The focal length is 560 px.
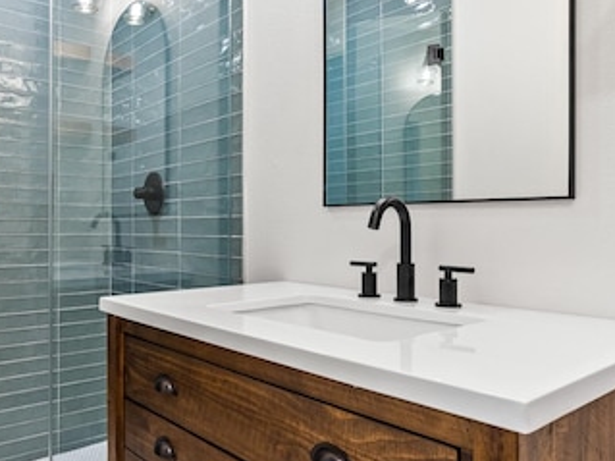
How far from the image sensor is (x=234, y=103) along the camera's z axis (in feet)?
6.22

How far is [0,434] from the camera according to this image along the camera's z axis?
2257mm

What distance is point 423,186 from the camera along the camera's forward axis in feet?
4.45

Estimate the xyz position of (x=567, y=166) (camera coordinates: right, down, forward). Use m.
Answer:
(0.48, -0.12, 1.11)

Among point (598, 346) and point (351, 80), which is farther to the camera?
point (351, 80)

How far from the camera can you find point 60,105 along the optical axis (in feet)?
5.77

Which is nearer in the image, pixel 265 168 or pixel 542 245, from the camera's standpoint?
pixel 542 245

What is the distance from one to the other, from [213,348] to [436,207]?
2.07ft

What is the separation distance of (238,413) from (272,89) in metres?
1.13

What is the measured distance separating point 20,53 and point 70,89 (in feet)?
2.45

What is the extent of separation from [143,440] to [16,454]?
151 centimetres

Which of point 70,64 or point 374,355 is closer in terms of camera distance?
point 374,355

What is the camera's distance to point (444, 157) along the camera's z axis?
1.32m

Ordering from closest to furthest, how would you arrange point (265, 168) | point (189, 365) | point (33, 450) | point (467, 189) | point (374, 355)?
point (374, 355), point (189, 365), point (467, 189), point (265, 168), point (33, 450)

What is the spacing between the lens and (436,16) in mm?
1336

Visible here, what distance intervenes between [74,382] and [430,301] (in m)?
1.21

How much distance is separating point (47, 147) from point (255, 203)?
3.73ft

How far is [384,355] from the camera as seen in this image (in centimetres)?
76

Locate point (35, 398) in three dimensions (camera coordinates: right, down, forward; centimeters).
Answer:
(-119, 73, 234)

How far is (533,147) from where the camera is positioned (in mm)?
1171

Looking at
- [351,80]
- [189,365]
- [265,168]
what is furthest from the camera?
[265,168]

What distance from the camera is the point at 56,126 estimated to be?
68.5 inches

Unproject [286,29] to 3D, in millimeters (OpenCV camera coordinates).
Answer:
(-72, -616, 1721)
